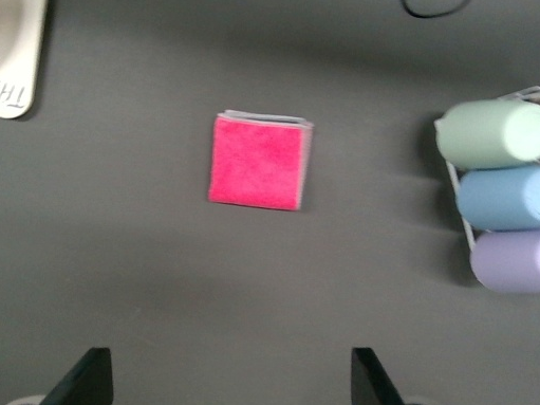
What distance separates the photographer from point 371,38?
1.752 feet

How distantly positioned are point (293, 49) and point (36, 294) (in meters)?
0.51

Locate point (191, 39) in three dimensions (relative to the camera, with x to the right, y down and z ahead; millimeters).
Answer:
(-103, -214, 539)

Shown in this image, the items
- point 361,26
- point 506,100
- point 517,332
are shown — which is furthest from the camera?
point 517,332

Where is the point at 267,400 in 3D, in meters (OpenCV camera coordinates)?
(-0.003, 0.295, 0.598)

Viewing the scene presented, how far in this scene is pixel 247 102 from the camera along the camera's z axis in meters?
0.55

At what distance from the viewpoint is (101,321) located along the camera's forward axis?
23.21 inches

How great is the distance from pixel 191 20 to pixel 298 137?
0.21 meters

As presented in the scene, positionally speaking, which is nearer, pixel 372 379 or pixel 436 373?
pixel 372 379

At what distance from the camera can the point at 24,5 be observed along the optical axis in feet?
1.76

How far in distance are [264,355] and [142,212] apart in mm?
273

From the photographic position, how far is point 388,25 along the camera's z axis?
20.95 inches

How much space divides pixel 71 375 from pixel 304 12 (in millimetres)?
517

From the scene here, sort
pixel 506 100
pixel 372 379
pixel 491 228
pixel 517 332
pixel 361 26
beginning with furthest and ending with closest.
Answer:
pixel 517 332 → pixel 361 26 → pixel 491 228 → pixel 506 100 → pixel 372 379

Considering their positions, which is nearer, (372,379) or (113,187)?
(372,379)

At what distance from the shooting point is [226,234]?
0.57 m

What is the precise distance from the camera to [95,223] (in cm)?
57.2

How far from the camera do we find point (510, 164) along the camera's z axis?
417mm

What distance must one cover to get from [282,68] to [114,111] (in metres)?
0.23

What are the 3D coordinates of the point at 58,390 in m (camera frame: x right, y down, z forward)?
(-0.062, 0.055, 0.114)

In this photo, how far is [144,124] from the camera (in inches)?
21.78

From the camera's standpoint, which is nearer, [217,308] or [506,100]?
[506,100]

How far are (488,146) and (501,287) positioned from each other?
17.1 cm
